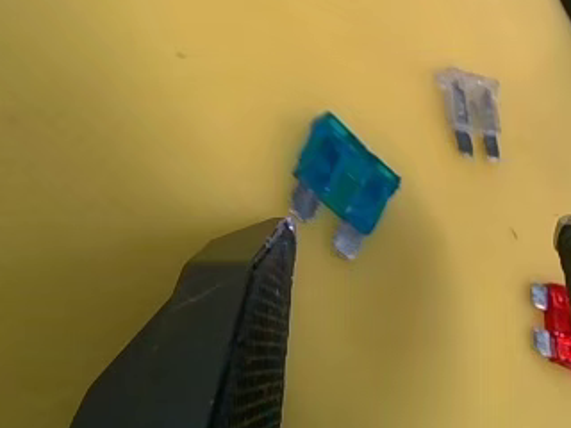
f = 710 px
Comparing the teal fuse at (x=347, y=172) with the spot at pixel (x=409, y=86), the nearer to the camera is the teal fuse at (x=347, y=172).
Measured in 3D, the distance from the teal fuse at (x=347, y=172) to the spot at pixel (x=409, y=86) is 37 mm.
Taking depth into account, the spot at pixel (x=188, y=393) and the spot at pixel (x=188, y=54) are 60 mm apart.
Measured from the camera, the spot at pixel (x=243, y=82) is 113 mm away.
As the crow flies, the spot at pixel (x=243, y=82) to the spot at pixel (x=500, y=147) is 71 mm.
